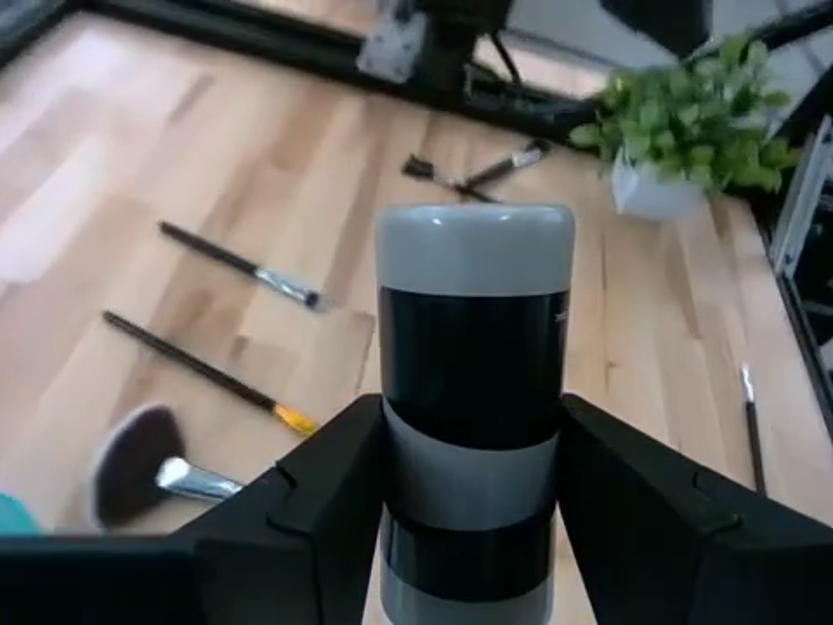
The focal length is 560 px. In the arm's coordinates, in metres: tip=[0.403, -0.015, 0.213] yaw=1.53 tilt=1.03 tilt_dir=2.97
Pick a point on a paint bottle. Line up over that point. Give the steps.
Paint bottle: pixel (478, 391)
Where the gripper would land: (471, 415)
Offset right in the picture ≈ -0.007 m
Offset up in the picture ≈ -0.008 m (as if seen from straight overhead; perspective puts the point's pixel above the landing spot)
Picture right, in the arm's axes = (cos(yaw), sin(yaw)) = (cos(1.53), sin(1.53)) = (0.041, 0.999)
Picture up, in the arm's axes = (-sin(yaw), cos(yaw)) = (-0.999, 0.041)
Move = offset right * picture right + offset up * picture up = -0.007 * (0.041, 0.999) + (-0.008) * (-0.999, 0.041) = (0.008, -0.007) m
Target = tip + move = (0.403, -0.015) + (0.008, -0.007) = (0.411, -0.022) m
Distance to move = sqrt(0.008^2 + (-0.007)^2) = 0.011 m
Lined up already (within 0.02 m)? 0.011 < 0.02, so yes
